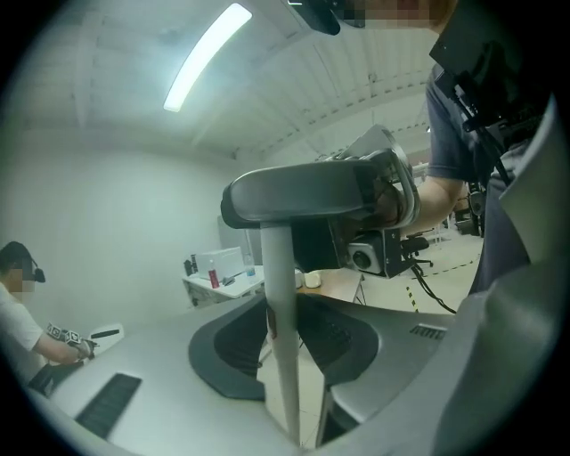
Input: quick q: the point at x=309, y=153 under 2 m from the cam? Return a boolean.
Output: false
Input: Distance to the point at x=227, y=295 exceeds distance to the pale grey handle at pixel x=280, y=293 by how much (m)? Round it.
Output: 0.7
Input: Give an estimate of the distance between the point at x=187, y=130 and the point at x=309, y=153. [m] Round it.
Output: 2.8
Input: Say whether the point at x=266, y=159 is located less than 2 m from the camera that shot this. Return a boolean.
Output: false
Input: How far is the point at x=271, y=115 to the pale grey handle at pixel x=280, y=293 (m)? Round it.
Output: 2.5
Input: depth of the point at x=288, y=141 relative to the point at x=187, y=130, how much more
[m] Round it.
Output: 0.9
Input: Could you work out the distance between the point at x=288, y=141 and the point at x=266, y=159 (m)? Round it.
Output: 0.6
